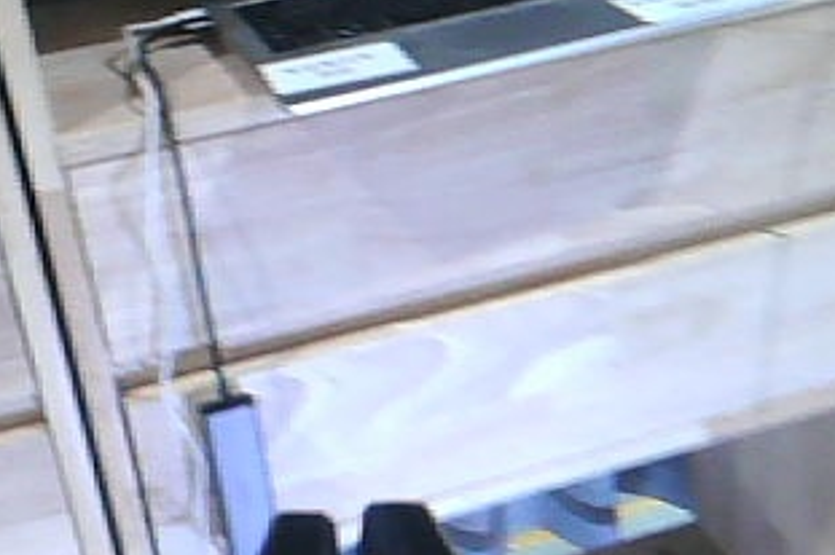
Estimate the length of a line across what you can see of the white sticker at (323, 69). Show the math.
Actual size: about 8.2 cm
Edge pixels: (267, 81), (406, 54)
Size in pixels = sqrt((406 - 267)^2 + (81 - 54)^2) = 142 px
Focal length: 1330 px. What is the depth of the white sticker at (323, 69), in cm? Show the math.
Distance = focal length * actual size / size in pixels = 1330 * 8.2 / 142 = 76.8 cm
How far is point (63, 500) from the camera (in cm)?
81.9
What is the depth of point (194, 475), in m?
0.838
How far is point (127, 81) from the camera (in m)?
0.810
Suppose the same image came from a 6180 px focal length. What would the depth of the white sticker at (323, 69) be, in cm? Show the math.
Distance = focal length * actual size / size in pixels = 6180 * 8.2 / 142 = 356.9 cm
